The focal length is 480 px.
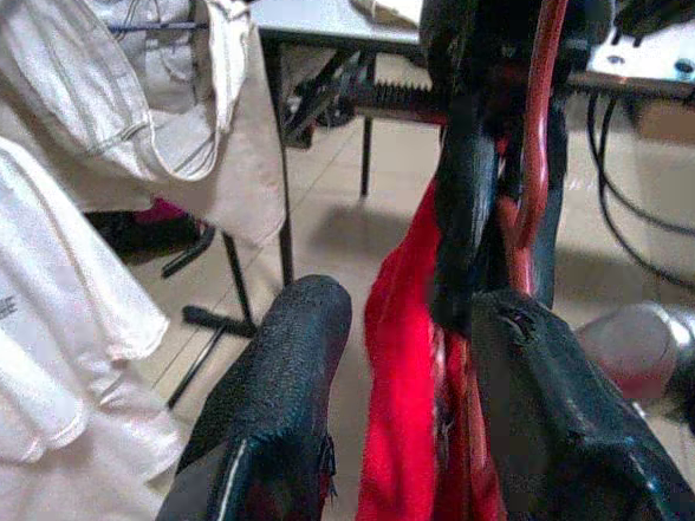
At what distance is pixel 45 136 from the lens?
2.226ft

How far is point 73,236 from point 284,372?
1.486 feet

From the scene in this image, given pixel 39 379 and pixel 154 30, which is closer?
pixel 39 379

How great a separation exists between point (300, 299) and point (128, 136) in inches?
25.27

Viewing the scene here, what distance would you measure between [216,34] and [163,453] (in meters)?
0.602

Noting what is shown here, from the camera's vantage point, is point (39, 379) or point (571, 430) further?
point (39, 379)

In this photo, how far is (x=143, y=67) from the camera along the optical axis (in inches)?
26.01

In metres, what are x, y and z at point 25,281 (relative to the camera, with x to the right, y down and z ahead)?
(-0.293, 0.020, 0.442)

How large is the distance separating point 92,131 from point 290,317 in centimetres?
66.6

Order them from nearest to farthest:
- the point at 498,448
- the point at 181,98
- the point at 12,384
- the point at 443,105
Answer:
the point at 498,448 < the point at 443,105 < the point at 12,384 < the point at 181,98

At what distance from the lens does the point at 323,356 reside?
0.245ft

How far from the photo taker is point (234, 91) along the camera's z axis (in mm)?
685

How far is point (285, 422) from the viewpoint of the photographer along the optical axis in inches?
2.37

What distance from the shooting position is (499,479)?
0.075 meters

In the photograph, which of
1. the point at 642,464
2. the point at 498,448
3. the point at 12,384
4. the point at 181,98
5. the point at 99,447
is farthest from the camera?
the point at 181,98

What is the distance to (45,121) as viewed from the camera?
64.1 centimetres

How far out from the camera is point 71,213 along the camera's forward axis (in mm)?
443

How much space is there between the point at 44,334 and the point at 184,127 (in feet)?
1.237

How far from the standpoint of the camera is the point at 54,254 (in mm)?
444

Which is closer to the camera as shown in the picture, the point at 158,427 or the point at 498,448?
the point at 498,448

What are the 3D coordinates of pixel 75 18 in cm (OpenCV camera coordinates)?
(-33.3, -29.6, 59.6)

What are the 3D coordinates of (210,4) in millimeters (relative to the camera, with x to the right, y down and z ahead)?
(-188, -353, 668)

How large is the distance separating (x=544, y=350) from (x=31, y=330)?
0.519 meters
